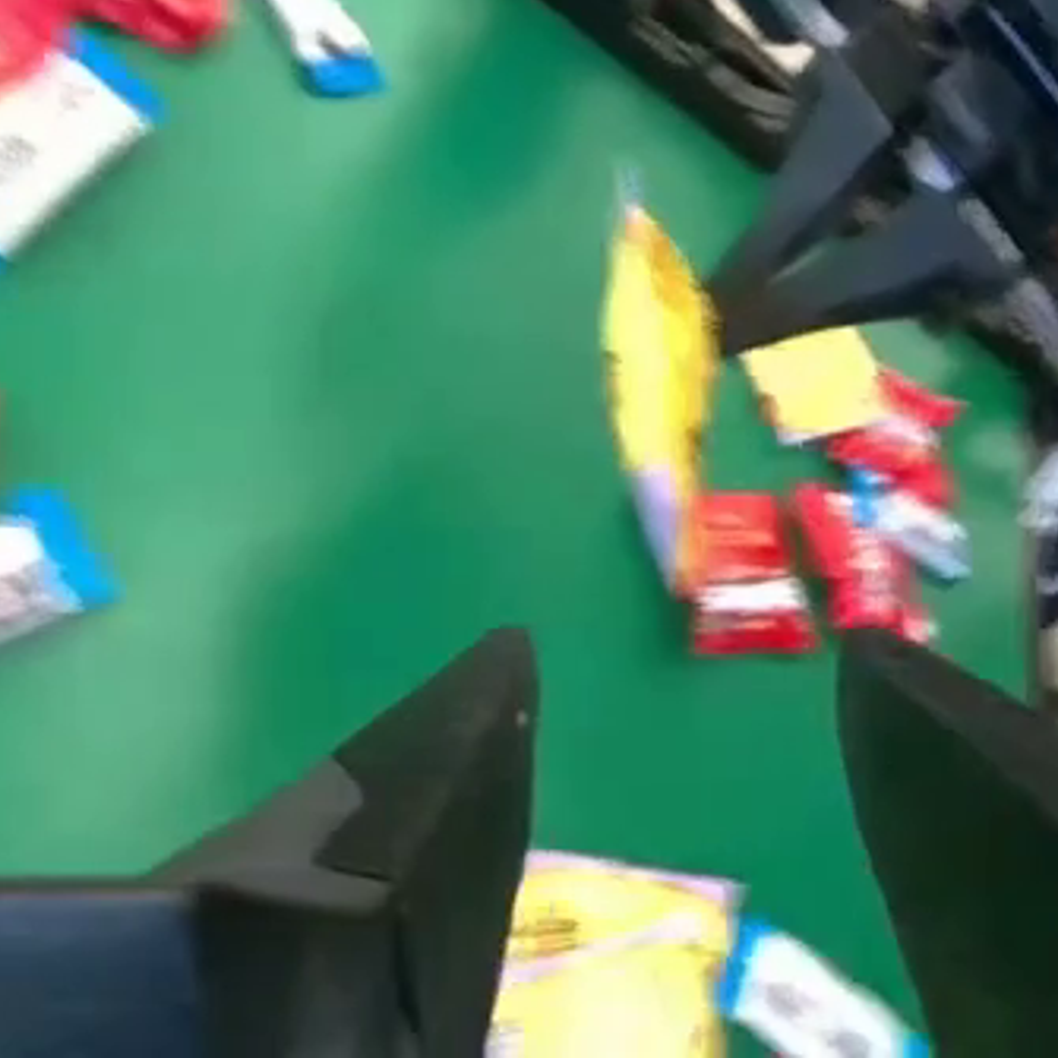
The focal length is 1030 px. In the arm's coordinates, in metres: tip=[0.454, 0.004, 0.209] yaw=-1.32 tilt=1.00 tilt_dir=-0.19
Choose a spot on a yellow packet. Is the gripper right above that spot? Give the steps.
Yellow packet: at (601, 949)
Spot straight below the gripper: (190, 908)
Offset right in the image ≈ 0.125 m
Offset up in the image ≈ -0.002 m
Image right, in the arm's axes = (cos(yaw), sin(yaw)) = (cos(-1.32), sin(-1.32)) = (0.248, -0.969)
Image up, in the arm's axes = (-sin(yaw), cos(yaw)) = (0.969, 0.248)
Move = offset right × image right + offset up × image up = 0.125 × (0.248, -0.969) + (-0.002) × (0.969, 0.248) = (0.029, -0.122) m
Goal = tip + move = (0.454, 0.004) + (0.029, -0.122) = (0.483, -0.118) m
Distance to move = √(0.029² + (-0.122)²) = 0.125 m
Lined up (within 0.02 m)? 0.125 ≥ 0.02, so no
